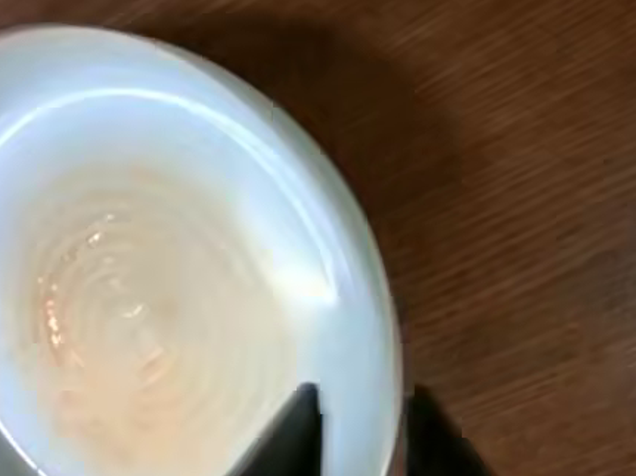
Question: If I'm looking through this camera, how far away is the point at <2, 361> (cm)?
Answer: 18.9 cm

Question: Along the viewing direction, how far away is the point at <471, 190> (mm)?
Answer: 151 mm

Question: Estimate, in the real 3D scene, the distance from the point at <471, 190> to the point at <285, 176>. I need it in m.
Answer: 0.060 m

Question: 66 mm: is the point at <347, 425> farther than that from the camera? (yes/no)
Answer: Yes

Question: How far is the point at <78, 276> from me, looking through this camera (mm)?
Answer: 176 mm

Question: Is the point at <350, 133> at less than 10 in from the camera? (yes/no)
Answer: Yes

